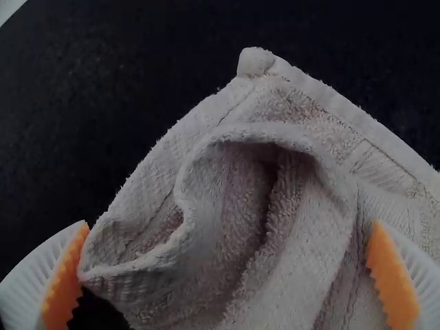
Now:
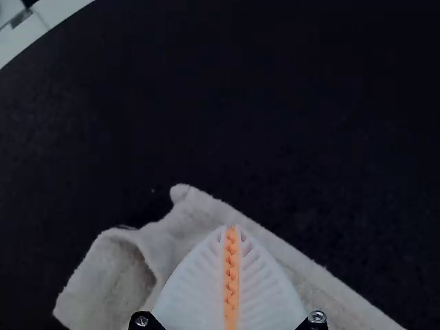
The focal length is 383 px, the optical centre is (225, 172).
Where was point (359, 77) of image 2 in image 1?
out of view
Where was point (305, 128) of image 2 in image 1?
[396, 21]
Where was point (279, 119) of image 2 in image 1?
[366, 11]
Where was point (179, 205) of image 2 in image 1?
[267, 89]
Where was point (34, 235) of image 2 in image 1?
[69, 156]
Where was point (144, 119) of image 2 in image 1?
[206, 15]
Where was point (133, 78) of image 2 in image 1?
out of view
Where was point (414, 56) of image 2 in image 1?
out of view
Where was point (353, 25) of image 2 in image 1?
out of view
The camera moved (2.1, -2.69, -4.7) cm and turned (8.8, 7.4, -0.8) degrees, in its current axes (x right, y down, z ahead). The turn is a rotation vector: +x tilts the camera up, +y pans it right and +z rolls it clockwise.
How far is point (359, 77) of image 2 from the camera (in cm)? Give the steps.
Same point in image 1: out of view, so can't triangulate
Depth: about 26.8 cm
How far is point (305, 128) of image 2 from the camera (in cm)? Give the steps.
Same point in image 1: (396, 21)
Lens distortion: too large to triangulate
Depth: about 25.2 cm
